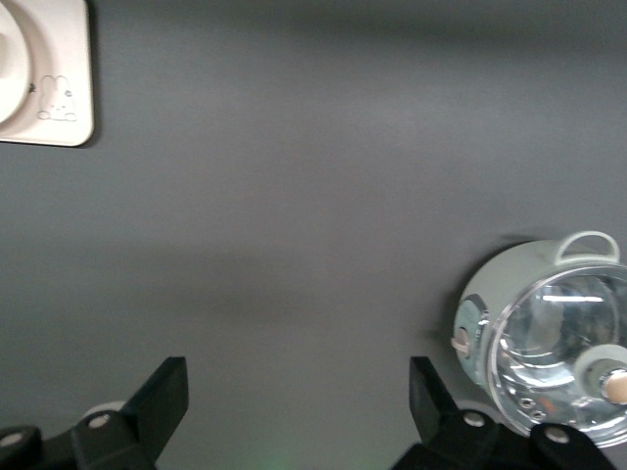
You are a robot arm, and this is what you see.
Along the camera's viewing axis, the point at column 194, row 86 is 21.4 inches out.
In this image, the depth of the point at column 249, row 433 is roughly 25.7 inches.
The vector from the point at column 511, row 153 to the point at column 194, row 86 has a length of 18.3 inches.
The point at column 381, row 193 and the point at column 539, row 360 sit about 13.2 inches from each other.
The 3D distance between the point at column 278, row 239 and the point at column 249, row 433 comes to 13.8 inches.
Relative to the camera, the point at column 539, row 360 sits at a depth of 21.5 inches.
The camera is separated from the point at column 185, row 202 by 22.8 inches.
The range from the camera to the point at column 381, row 193 is 22.0 inches.
